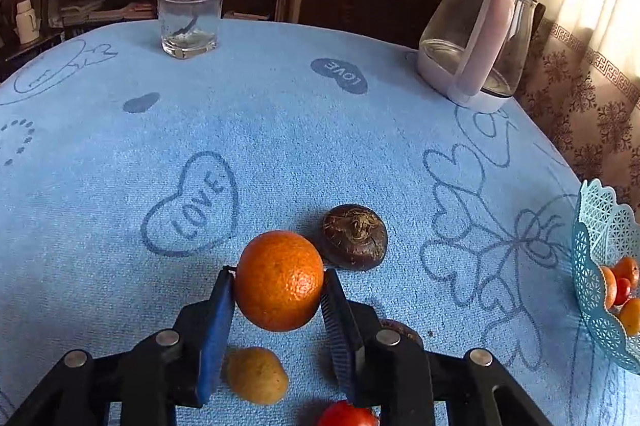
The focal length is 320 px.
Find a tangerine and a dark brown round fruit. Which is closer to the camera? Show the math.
Tangerine: pixel (279, 274), depth ≈ 10.5 cm
Dark brown round fruit: pixel (355, 235), depth ≈ 16.8 cm
Comparison: 10.5 < 16.8
Closer: tangerine
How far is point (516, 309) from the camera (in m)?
0.164
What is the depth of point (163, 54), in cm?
32.2
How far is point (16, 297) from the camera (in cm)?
12.9
